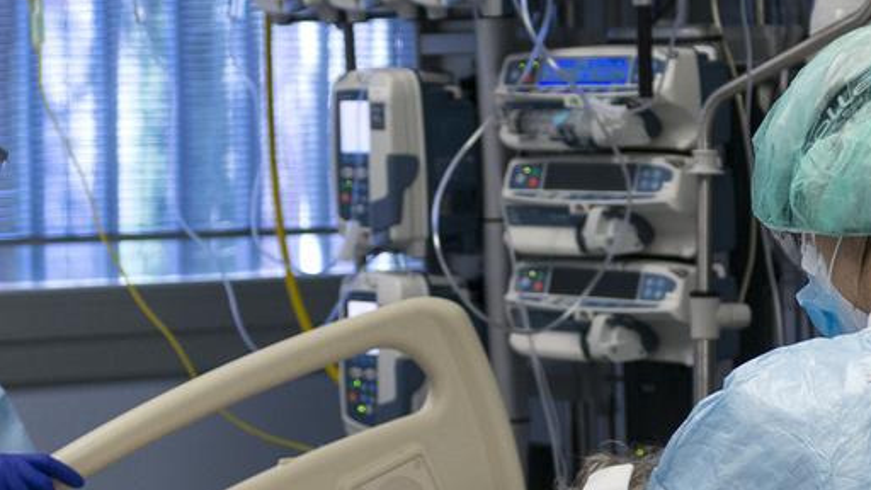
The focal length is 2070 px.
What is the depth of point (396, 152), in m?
3.629
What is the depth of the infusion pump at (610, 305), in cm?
326.6
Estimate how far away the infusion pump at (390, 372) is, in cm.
361.5
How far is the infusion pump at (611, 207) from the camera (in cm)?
323.6
